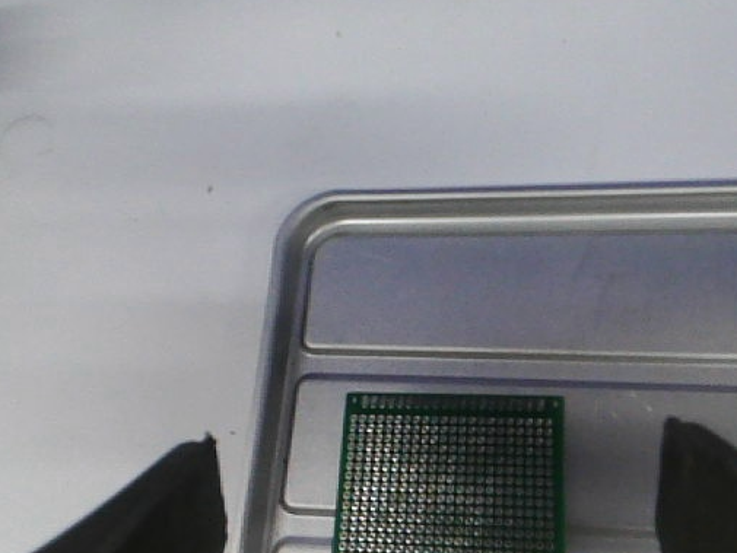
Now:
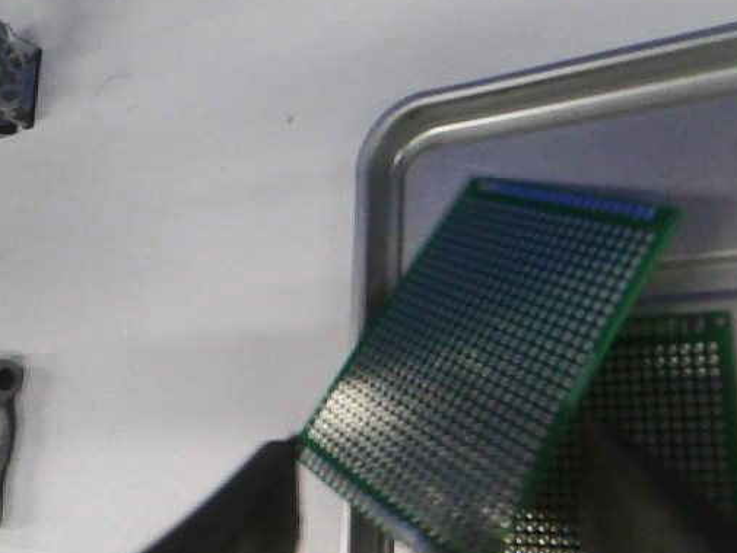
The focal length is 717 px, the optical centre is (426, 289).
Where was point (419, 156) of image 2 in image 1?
[328, 241]
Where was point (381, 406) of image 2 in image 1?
moved
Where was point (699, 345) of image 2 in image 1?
[539, 420]
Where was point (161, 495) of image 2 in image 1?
[36, 525]
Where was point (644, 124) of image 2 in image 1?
[512, 246]
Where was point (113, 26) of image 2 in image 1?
[32, 70]
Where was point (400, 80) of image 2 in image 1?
[317, 175]
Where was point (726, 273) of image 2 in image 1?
[562, 368]
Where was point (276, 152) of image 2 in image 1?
[193, 216]
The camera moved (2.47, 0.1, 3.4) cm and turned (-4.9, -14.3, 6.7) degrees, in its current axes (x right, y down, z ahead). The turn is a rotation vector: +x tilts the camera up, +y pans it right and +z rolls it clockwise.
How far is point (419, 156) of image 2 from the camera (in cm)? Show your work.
Match in image 1: (328, 241)
Lens distortion: small
Corrected for the turn = (328, 241) rotated by (4.9, 14.3, -6.7) degrees = (499, 180)
Shift in x = 499 - 419 = 80 px
Pixels from centre = 499 - 426 = 73 px
Depth = (focal length · move right - pixels from centre · move ahead) / shift = (717 · 2.47 - 73 · 3.4) / 80 = (1770.99 - 248.2) / 80 = 1522.79 / 80 = 19.0 cm
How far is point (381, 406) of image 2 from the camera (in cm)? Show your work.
Match in image 1: it moved, so can't triangulate
Depth by eye ≈ 15.7 cm
